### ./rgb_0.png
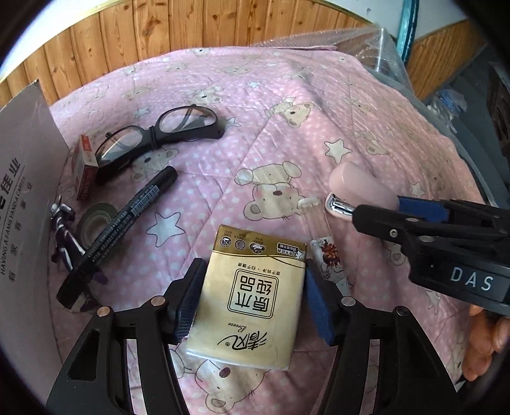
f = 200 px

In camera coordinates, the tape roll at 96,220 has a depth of 0.123 meters.
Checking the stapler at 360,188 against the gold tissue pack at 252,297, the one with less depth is the gold tissue pack.
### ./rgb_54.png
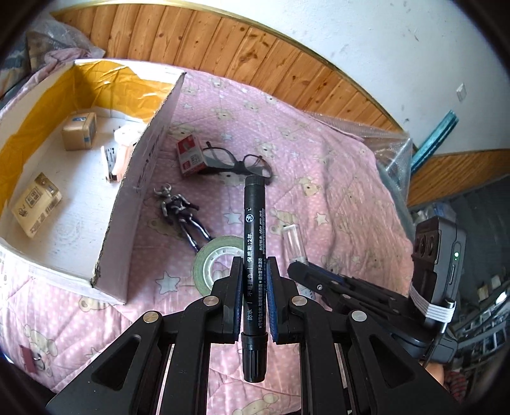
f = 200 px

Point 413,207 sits 1.308 meters from the camera.
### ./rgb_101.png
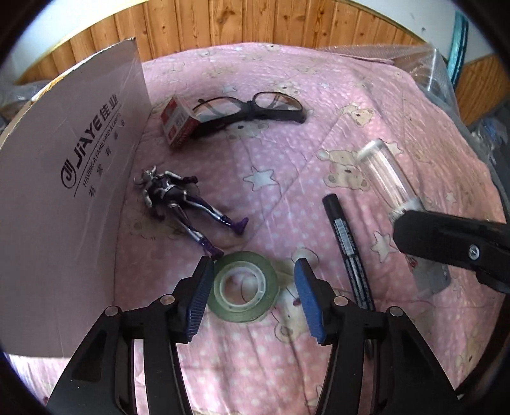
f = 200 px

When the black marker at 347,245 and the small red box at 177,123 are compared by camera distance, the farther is the small red box.
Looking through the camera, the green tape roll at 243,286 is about 0.125 meters away.
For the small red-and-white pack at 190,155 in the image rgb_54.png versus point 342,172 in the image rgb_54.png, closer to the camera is the small red-and-white pack at 190,155 in the image rgb_54.png.
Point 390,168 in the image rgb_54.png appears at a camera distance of 0.827 meters.
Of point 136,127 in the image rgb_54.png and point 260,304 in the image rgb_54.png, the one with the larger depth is point 136,127 in the image rgb_54.png.
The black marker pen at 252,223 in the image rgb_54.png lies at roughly 0.116 meters from the camera.
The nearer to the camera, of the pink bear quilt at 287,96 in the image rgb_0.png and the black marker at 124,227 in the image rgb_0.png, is the black marker.
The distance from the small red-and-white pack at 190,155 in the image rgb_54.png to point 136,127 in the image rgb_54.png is 0.133 meters.
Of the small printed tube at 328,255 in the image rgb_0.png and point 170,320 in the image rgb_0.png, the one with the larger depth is the small printed tube at 328,255 in the image rgb_0.png.
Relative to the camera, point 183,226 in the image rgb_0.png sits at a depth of 0.134 meters.
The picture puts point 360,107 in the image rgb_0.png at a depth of 0.276 meters.
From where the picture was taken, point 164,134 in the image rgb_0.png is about 0.155 meters away.
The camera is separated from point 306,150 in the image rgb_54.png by 0.505 meters.
